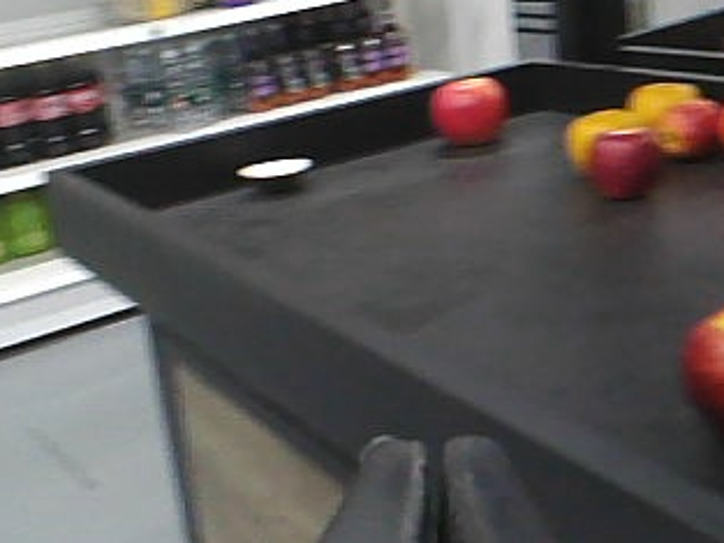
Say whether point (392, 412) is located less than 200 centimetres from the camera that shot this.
Yes

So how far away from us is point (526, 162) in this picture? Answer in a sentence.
As far as I can tell, point (526, 162) is 134.9 centimetres from the camera.

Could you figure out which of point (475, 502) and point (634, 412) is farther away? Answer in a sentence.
Out of point (475, 502) and point (634, 412), the one further from the camera is point (634, 412).

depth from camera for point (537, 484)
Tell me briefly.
The camera is separated from point (537, 484) by 56.1 centimetres.

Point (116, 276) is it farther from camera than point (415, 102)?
No

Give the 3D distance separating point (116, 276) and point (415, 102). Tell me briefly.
Point (116, 276) and point (415, 102) are 54.8 centimetres apart.

